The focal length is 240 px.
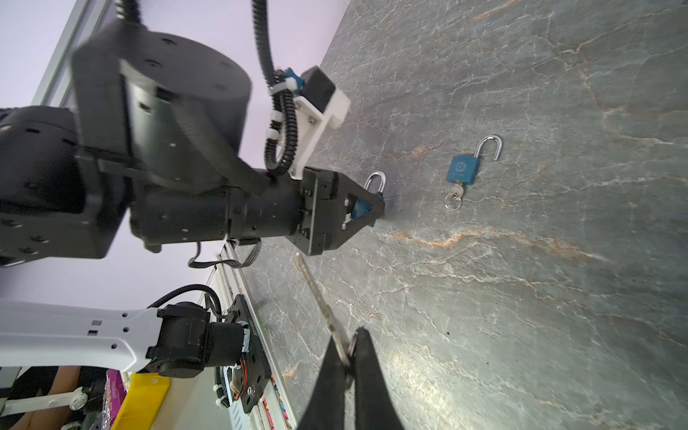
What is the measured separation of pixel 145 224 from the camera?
5.89 inches

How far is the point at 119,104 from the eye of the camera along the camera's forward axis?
11.2cm

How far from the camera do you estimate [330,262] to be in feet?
1.129

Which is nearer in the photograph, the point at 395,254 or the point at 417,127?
the point at 395,254

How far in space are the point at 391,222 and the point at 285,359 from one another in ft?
0.804

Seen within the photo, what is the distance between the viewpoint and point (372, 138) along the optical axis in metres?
0.366

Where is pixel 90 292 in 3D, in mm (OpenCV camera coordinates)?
(-602, 187, 564)

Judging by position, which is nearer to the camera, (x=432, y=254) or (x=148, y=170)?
(x=148, y=170)

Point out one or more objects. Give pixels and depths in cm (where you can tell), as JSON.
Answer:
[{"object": "padlock", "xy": [359, 212], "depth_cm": 27.1}, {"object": "silver key", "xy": [320, 297]}]

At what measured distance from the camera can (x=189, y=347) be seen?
0.337 m

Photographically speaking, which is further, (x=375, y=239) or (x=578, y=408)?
(x=375, y=239)

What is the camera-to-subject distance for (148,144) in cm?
12.0

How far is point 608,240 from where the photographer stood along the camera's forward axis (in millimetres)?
158

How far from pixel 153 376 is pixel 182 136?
0.777m

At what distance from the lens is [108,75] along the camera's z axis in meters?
0.104

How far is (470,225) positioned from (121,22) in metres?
0.267

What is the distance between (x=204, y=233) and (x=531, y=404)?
0.247m

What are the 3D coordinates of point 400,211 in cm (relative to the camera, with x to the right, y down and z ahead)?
(6.2, 0.5, 28.5)
